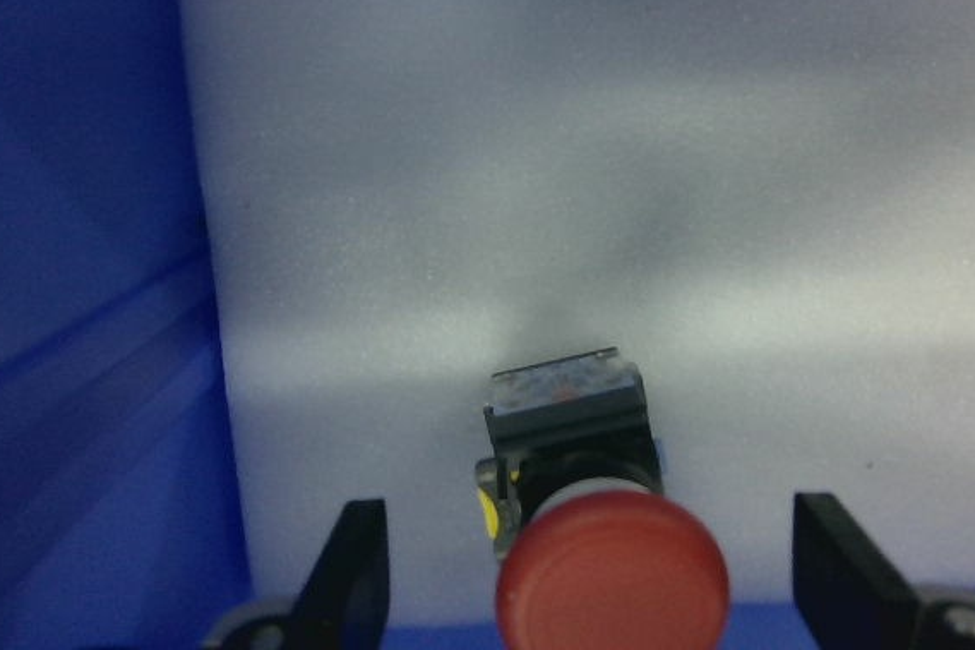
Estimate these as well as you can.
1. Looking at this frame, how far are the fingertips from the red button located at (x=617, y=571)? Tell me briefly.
approx 1 inch
